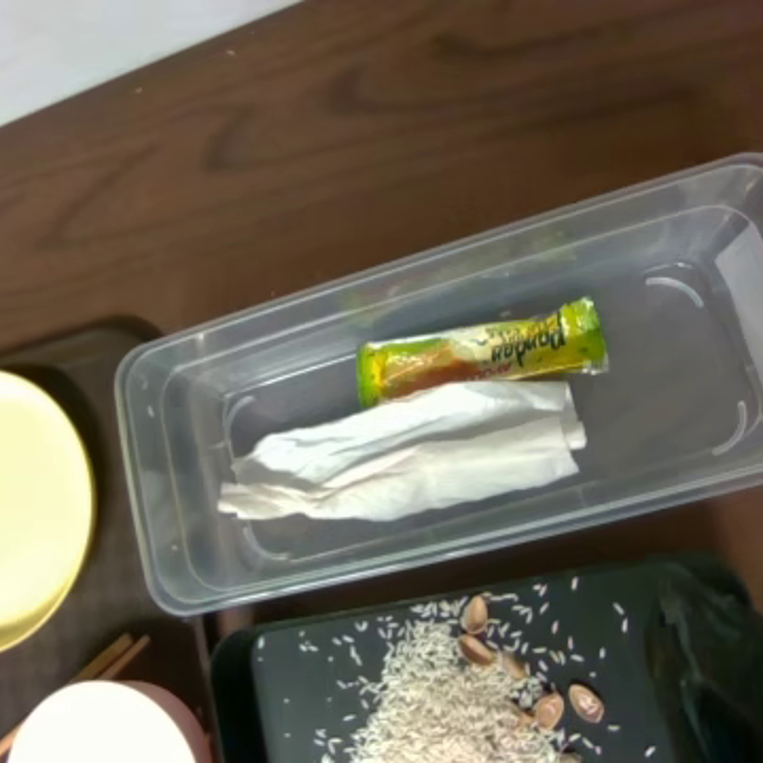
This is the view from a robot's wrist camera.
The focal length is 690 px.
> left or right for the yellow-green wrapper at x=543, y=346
right
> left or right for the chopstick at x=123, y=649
left
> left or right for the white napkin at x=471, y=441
right
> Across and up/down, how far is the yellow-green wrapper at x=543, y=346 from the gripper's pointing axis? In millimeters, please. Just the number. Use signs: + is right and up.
[128, -64]
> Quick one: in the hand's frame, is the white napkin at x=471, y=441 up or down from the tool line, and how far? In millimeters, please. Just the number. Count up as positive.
-107
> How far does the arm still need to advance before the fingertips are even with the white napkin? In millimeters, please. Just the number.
241
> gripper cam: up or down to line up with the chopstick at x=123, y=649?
down
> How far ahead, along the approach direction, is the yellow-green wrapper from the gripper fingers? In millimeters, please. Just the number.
268
